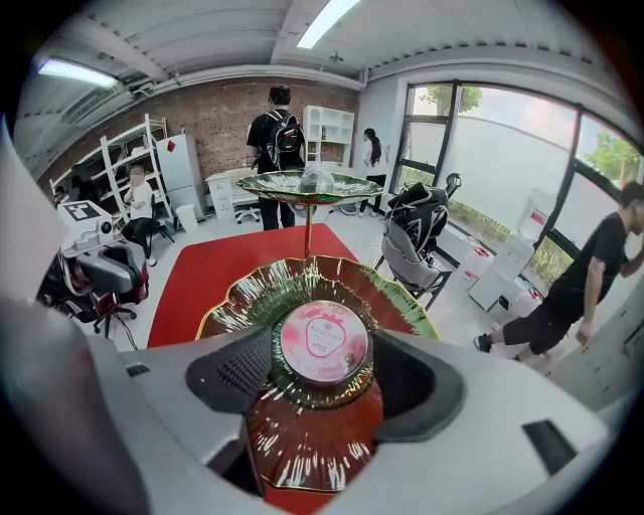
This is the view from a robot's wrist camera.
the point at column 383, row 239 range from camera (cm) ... 75.7
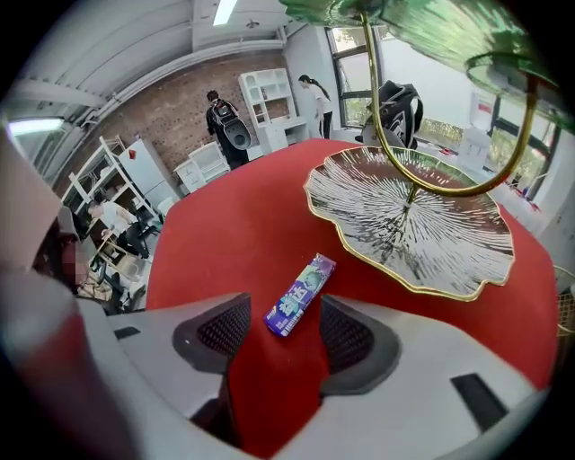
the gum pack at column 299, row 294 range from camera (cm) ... 10.8
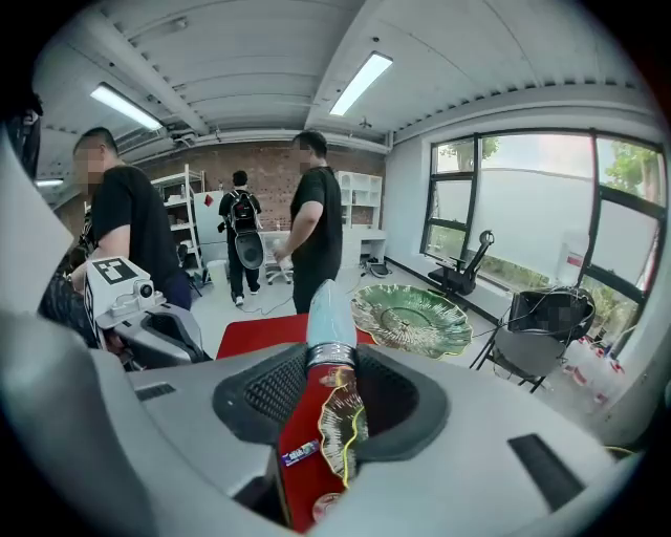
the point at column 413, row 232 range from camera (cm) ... 288.1
